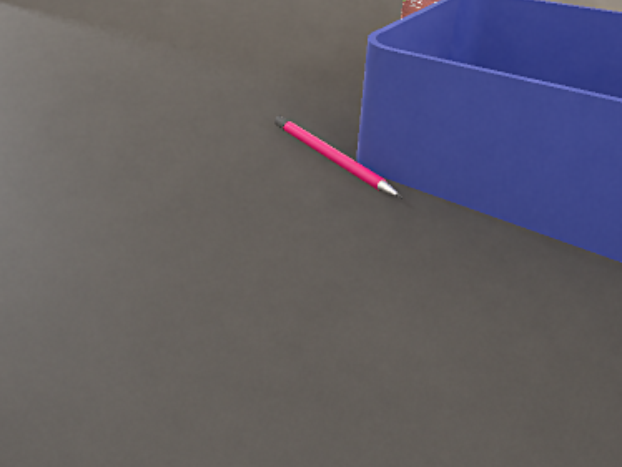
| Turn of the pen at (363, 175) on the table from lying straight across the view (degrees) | 53 |
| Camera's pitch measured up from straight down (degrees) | 54 |
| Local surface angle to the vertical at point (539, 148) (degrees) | 0 |
